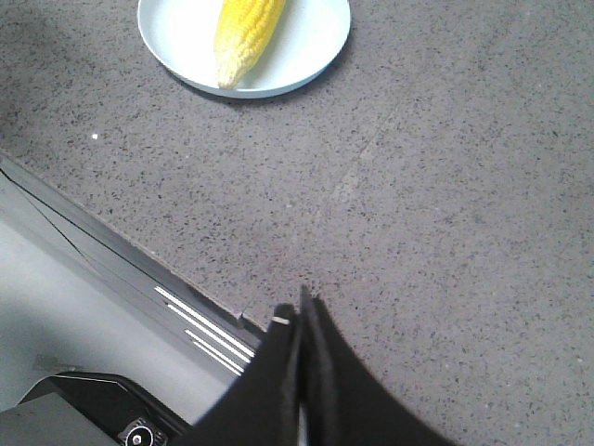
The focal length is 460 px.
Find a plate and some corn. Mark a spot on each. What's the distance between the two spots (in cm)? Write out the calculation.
Plate: at (178, 28), depth ≈ 40.9 cm
Corn: at (248, 22), depth ≈ 35.7 cm
Difference in the image plane ≈ 6.9 cm
Depth difference = 40.9 - 35.7 = 5.2 cm
Distance = √(difference in the image plane² + depth difference²) = √(6.9² + 5.2²) = 8.6 cm
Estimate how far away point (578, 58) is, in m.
0.432
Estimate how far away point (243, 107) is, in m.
0.378
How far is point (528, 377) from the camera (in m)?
0.295
